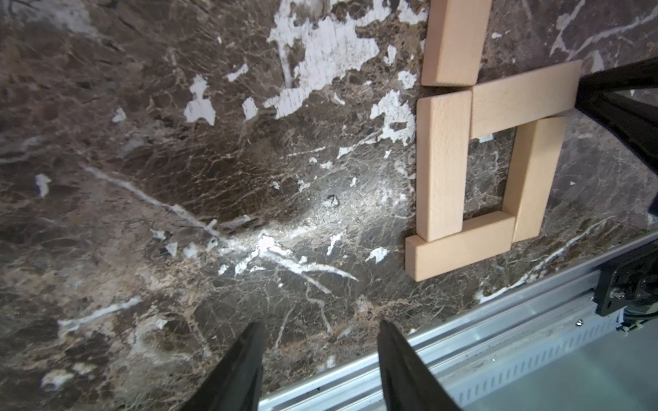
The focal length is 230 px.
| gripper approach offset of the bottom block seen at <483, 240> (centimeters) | 8.7 |
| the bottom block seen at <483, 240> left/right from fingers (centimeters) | right 12.6 |
